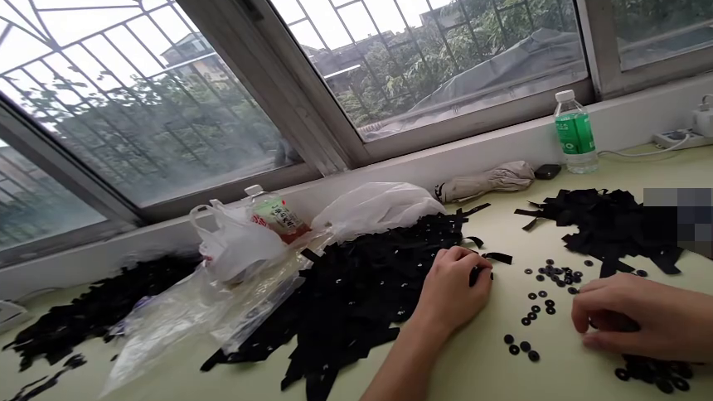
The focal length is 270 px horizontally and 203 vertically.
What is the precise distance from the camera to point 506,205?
48.4 centimetres

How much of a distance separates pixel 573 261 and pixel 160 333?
69.2 cm

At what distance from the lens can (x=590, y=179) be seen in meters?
0.418

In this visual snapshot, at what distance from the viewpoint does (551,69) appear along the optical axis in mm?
562

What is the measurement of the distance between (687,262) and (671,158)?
33.6 centimetres

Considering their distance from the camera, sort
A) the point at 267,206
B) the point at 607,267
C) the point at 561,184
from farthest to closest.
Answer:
the point at 267,206 → the point at 561,184 → the point at 607,267

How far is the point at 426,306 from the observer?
31.1 cm

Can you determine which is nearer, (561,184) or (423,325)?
(423,325)

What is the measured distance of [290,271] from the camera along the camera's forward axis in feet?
1.967

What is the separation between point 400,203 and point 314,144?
0.319m

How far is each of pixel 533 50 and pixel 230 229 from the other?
971 mm

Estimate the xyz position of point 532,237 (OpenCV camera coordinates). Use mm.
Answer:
(274, 83, 378)

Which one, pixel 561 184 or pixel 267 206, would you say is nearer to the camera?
pixel 561 184

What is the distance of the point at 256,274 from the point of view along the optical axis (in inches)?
24.94

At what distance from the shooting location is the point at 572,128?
15.53 inches

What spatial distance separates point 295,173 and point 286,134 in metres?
0.174

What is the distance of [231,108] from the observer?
8.030 metres

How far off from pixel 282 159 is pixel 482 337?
0.810m

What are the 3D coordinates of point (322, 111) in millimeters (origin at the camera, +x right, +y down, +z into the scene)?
(-85, -308, 704)

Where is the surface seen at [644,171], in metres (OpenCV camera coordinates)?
(0.533, -0.061, 0.364)

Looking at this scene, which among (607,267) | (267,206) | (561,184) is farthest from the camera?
(267,206)

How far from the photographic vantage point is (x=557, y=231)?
0.356 metres
